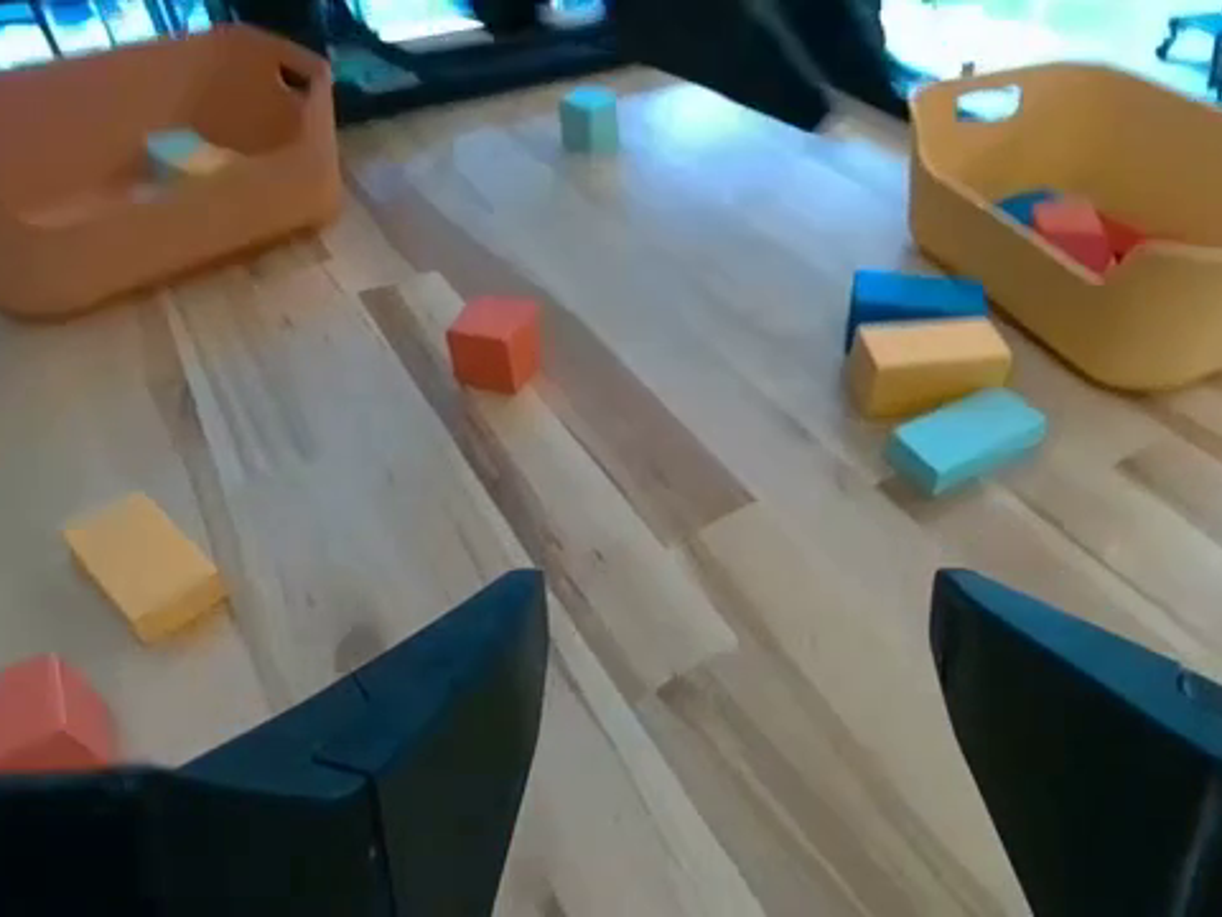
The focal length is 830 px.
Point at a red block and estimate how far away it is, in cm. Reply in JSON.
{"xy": [1067, 215], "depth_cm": 43.4}
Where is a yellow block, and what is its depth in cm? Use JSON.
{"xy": [920, 360], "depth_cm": 34.3}
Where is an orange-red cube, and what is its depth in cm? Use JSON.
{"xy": [26, 722], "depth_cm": 21.8}
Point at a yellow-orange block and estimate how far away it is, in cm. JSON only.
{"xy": [151, 569], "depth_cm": 27.6}
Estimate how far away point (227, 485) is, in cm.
32.7
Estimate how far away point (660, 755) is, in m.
0.247
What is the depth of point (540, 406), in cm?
36.4
